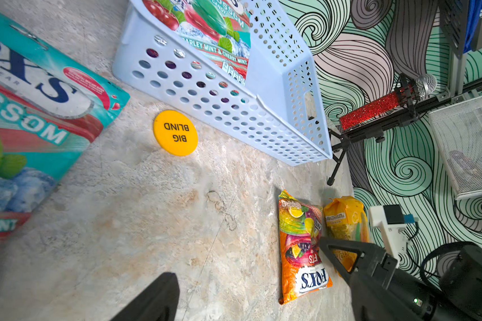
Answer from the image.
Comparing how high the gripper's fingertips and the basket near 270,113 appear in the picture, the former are lower.
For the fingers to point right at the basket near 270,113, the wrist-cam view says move up.
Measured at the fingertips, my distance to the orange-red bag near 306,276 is 23.9 centimeters.
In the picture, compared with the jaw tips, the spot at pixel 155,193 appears higher.
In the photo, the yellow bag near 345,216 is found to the right of the gripper.
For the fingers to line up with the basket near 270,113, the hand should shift 0.8 centimeters to the right.
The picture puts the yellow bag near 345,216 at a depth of 44.5 centimeters.
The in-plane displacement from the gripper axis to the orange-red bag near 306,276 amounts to 6.6 centimeters to the right and 18.4 centimeters down.
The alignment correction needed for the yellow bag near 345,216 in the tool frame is 19.1 centimeters to the right and 19.8 centimeters down.
